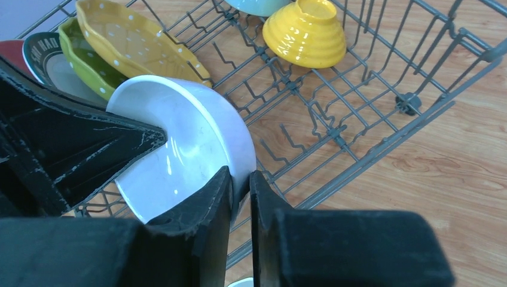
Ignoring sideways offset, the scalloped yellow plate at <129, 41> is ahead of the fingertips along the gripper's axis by 10 in.
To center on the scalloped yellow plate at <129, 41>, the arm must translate left.
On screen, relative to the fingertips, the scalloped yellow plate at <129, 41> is higher.
